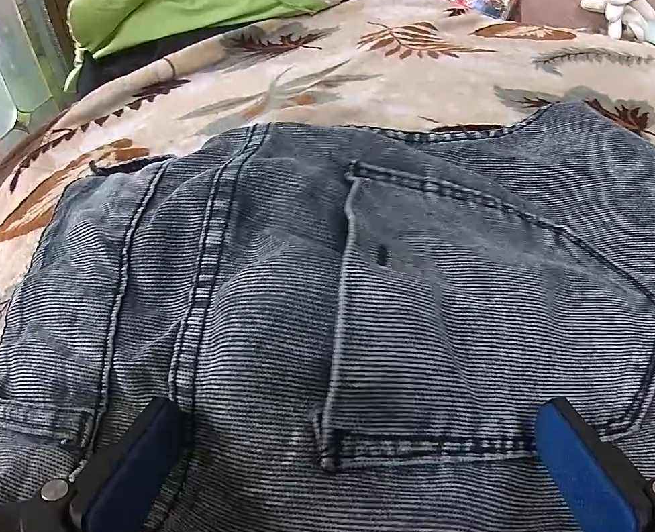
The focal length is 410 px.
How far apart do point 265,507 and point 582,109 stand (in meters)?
0.234

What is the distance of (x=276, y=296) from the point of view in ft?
0.379

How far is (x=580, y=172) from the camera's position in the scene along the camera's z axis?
0.166 m

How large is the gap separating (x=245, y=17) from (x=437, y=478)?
21.95 inches

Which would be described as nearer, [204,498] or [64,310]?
[204,498]

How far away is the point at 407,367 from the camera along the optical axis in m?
0.104

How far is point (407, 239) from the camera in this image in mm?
134

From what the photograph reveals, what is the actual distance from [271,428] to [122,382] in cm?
5.1

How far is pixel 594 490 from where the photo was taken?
0.210 ft

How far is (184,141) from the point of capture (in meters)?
0.294

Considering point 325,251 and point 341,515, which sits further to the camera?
point 325,251

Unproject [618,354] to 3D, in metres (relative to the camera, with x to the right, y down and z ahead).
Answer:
(0.096, 0.029, 0.109)

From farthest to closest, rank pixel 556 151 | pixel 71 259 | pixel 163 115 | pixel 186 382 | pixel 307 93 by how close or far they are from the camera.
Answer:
pixel 163 115 > pixel 307 93 > pixel 556 151 > pixel 71 259 > pixel 186 382

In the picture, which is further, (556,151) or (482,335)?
(556,151)

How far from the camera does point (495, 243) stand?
14.2 centimetres

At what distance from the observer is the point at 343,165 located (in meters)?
0.165

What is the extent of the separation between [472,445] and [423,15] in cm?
55.5

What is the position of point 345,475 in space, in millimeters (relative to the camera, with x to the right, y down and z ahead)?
(4, 51, 92)

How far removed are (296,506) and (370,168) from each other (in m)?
0.127

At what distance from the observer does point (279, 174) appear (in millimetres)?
156

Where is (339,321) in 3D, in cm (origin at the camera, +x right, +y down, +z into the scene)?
(0.3, 1.5, 11.1)

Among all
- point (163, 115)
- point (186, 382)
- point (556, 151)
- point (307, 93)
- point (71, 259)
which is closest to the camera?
point (186, 382)

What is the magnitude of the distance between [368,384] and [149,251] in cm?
9.0
